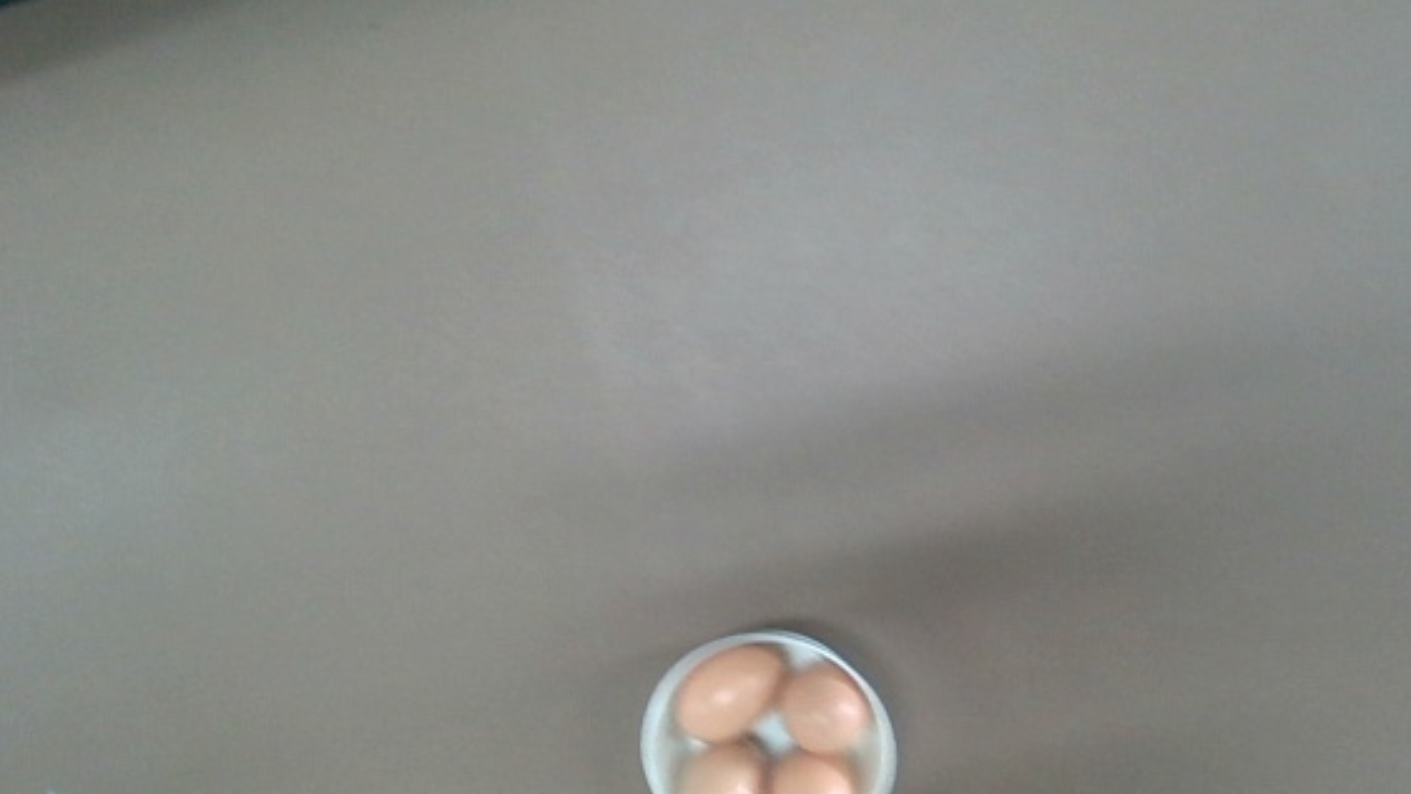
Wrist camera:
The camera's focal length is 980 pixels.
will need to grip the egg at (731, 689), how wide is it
It's about 1.5 inches across.
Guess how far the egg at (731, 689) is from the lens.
Depth: 18.4 inches.
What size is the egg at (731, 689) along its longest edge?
Best guess, 2.3 inches.
